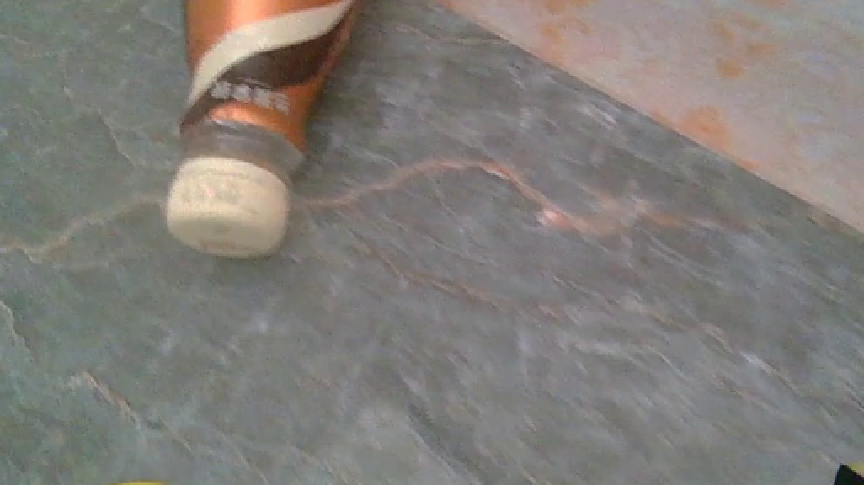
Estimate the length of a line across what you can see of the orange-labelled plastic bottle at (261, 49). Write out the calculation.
Real size ≈ 4.6 cm
Edge pixels: (187, 40), (338, 59)
Size in pixels = √((338 − 187)² + (59 − 40)²) = 152 px
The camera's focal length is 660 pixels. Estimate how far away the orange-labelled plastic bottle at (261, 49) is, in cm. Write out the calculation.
Depth = focal length × real size / size in pixels = 660 × 4.6 / 152 = 20.0 cm
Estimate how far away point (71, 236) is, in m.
0.21
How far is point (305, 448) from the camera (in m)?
0.17
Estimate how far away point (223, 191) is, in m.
0.18
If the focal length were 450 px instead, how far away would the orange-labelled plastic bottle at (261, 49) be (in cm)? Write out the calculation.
Depth = focal length × real size / size in pixels = 450 × 4.6 / 152 = 13.6 cm
